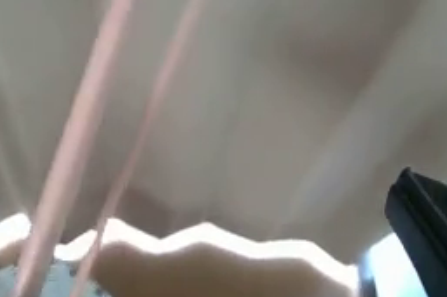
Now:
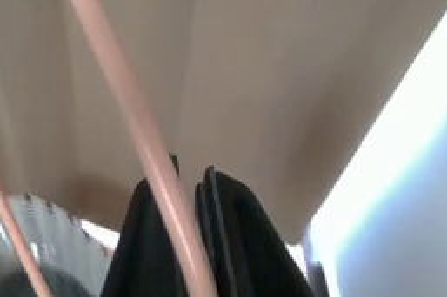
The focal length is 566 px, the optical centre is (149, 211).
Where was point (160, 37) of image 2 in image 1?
[225, 45]
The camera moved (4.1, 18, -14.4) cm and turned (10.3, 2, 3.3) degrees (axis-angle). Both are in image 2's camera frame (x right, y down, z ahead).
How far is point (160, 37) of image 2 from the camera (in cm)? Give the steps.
Same point in image 1: (225, 45)
Lens distortion: small
With the camera's turn undone = (225, 45) rotated by (-10.3, -2, -3.3) degrees = (196, 148)
Parallax in y = 148 - 37 = 111 px
Pixels from centre = 148 - 211 = -63 px
Depth = (focal length · move down - pixels from centre · move ahead) / parallax = (566 · 18 - (-63) · (-14.4)) / 111 = (10188 - 907.2) / 111 = 9280.8 / 111 = 83.6 cm
